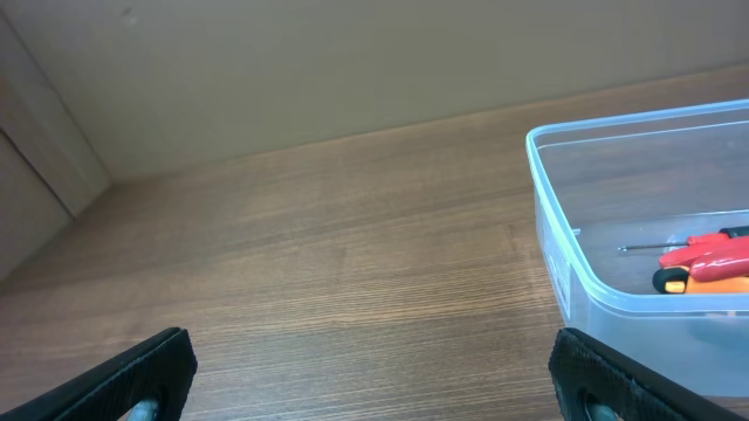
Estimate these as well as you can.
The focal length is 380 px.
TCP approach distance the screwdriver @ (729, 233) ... 180 mm
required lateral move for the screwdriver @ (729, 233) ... right
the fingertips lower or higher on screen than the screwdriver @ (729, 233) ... lower
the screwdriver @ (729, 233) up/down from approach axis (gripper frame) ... 68 mm down
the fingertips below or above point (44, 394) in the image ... above
